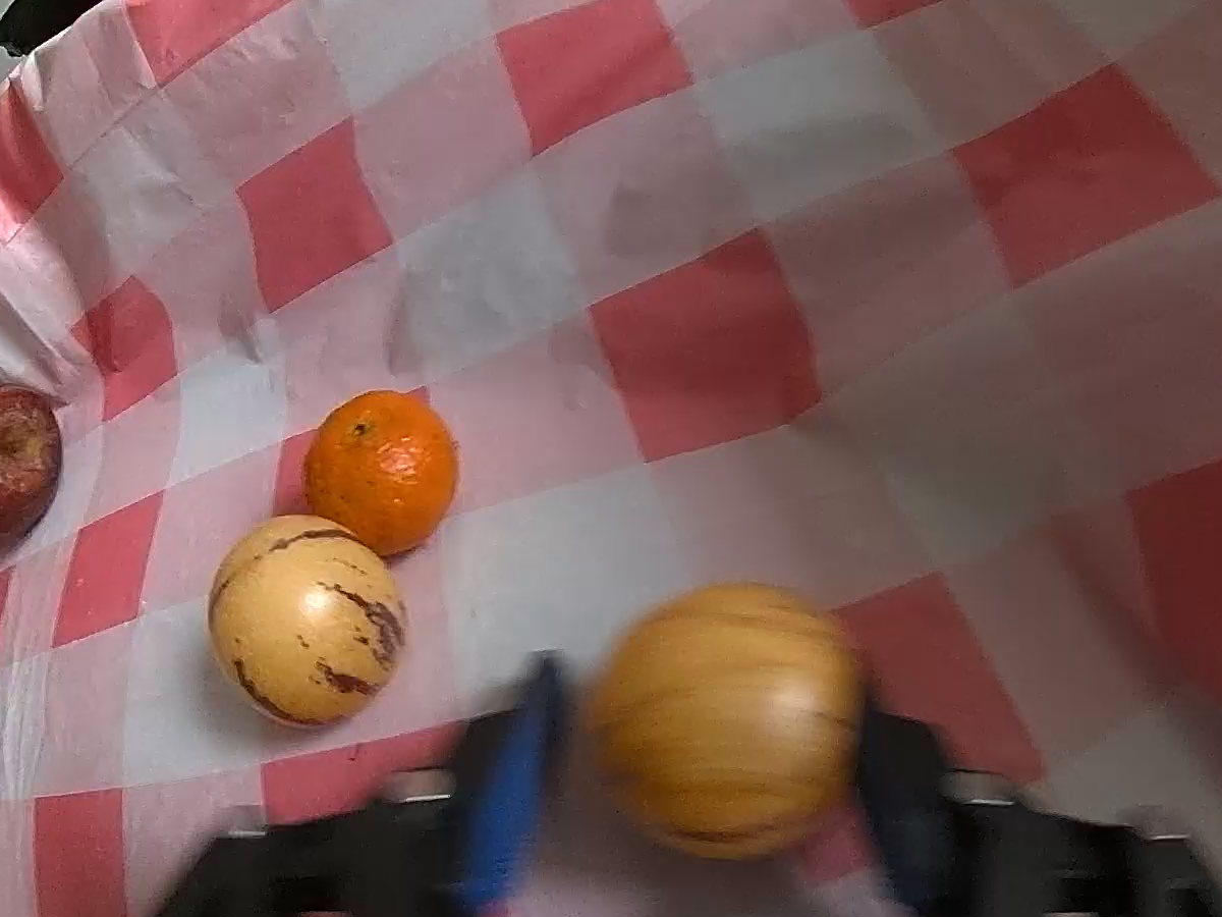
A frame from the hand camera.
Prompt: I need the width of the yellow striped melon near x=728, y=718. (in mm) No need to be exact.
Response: approximately 43 millimeters

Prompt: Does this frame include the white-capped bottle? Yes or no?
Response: no

